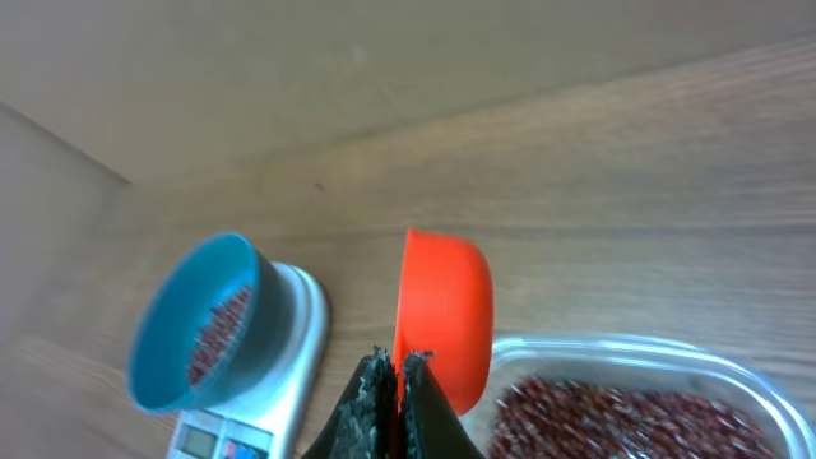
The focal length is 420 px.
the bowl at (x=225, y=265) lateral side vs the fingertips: left
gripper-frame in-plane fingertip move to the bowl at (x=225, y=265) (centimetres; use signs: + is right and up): (-19.5, -15.0)
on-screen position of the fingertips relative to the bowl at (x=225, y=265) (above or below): below
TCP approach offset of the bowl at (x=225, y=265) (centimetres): 31.2
